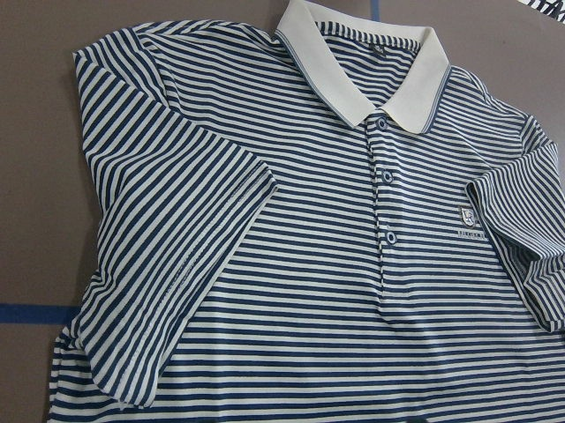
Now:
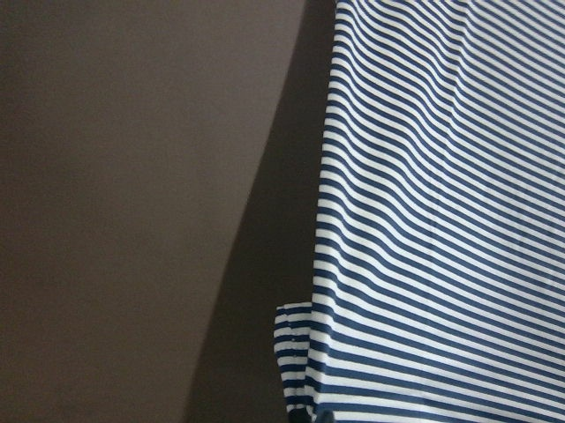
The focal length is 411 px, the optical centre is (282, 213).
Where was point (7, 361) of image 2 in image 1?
out of view
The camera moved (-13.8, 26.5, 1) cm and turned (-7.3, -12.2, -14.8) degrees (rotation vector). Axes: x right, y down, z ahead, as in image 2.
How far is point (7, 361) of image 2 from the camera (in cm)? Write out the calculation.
In image 1: out of view, so can't triangulate
Depth by eye ~ 16.5 cm
